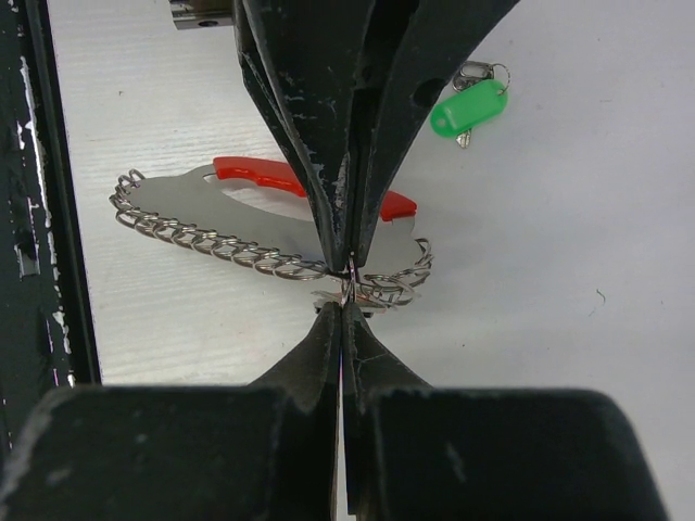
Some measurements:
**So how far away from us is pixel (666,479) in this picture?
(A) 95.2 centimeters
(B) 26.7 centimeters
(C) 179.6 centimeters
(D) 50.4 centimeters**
B

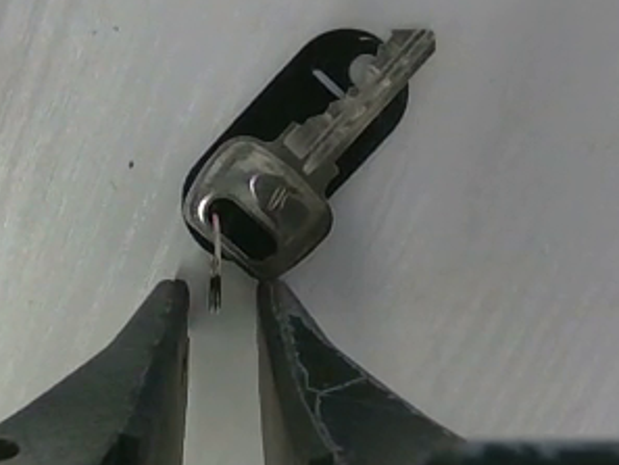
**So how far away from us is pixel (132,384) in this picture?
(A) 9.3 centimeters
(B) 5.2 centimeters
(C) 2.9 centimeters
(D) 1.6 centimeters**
A

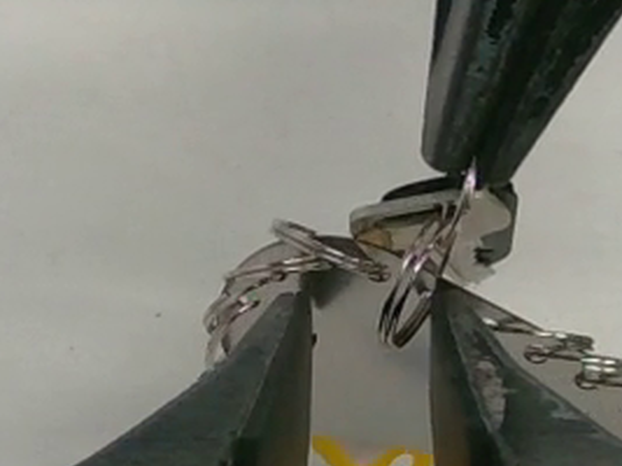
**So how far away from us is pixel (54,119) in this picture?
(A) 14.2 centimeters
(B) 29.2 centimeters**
B

